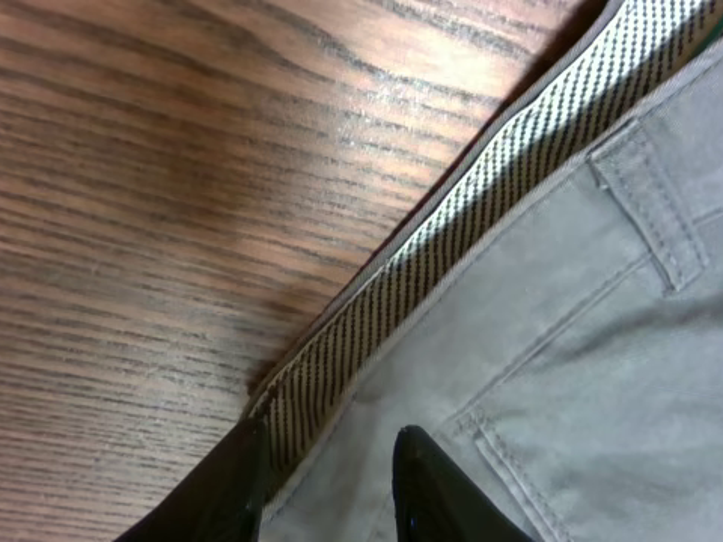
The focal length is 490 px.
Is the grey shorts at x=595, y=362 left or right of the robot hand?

Right

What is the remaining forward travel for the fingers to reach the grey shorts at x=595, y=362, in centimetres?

Around 3.0 cm

